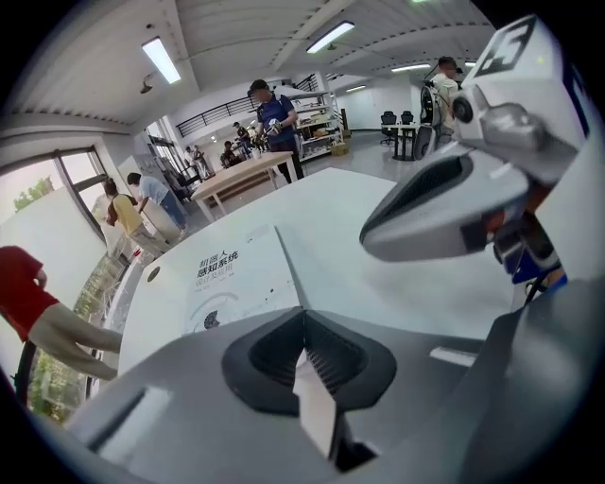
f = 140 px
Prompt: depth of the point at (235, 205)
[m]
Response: about 2.735 metres

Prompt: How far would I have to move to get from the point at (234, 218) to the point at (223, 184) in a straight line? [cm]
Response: about 97.0 centimetres

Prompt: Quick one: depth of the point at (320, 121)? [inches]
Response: about 125.9 inches

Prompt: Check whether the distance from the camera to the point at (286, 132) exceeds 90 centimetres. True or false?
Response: true

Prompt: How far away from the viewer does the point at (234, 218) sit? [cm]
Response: about 39.8 centimetres

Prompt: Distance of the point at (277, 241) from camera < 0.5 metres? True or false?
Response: true

